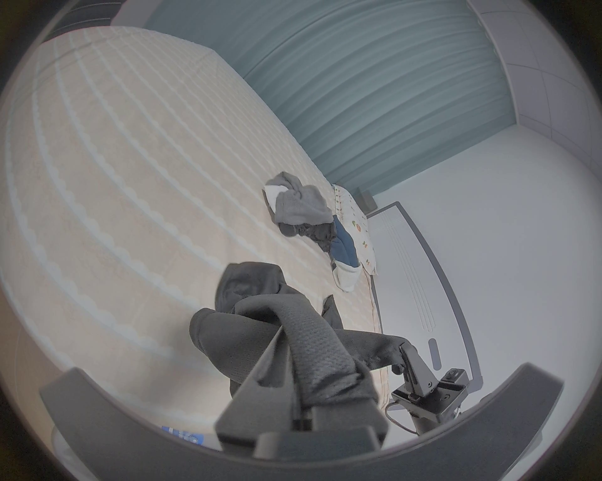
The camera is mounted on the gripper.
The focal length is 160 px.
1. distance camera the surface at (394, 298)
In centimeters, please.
83.8 cm.
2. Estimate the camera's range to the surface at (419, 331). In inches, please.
24.6 in.
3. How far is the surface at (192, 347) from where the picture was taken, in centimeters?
16.5 cm.
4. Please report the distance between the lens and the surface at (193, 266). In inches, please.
8.6 in.
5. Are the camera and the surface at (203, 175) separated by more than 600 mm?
No.
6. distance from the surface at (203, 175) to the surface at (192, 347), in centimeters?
31.2 cm.
